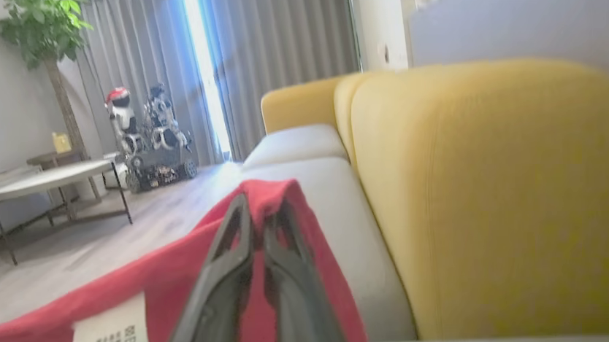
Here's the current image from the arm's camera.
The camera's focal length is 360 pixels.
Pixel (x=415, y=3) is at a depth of 169 centimeters.
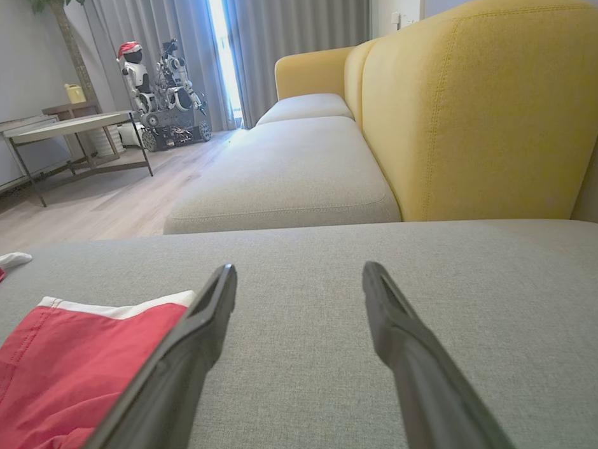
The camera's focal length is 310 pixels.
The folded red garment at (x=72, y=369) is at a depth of 25 centimeters.
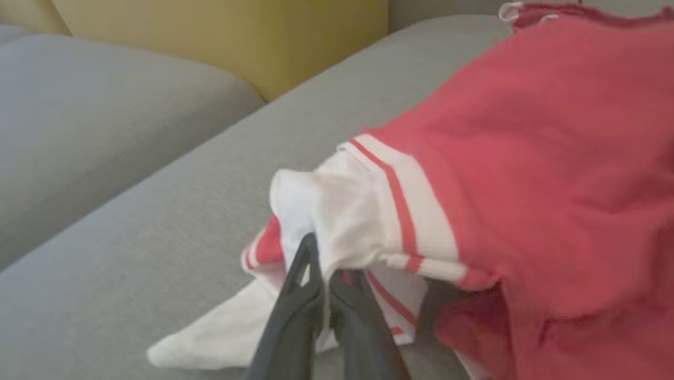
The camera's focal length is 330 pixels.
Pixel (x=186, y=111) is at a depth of 50 centimeters.
